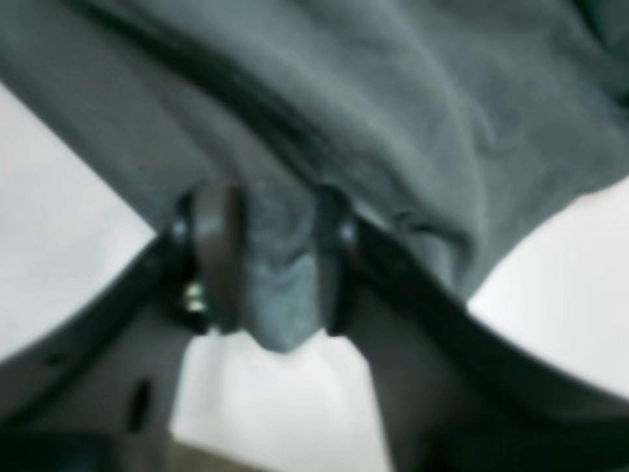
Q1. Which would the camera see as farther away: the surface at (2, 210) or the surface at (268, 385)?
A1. The surface at (268, 385)

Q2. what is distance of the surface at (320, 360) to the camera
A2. Roughly 154 mm

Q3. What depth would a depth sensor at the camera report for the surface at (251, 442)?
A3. Roughly 158 mm

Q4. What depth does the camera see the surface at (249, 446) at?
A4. Roughly 158 mm

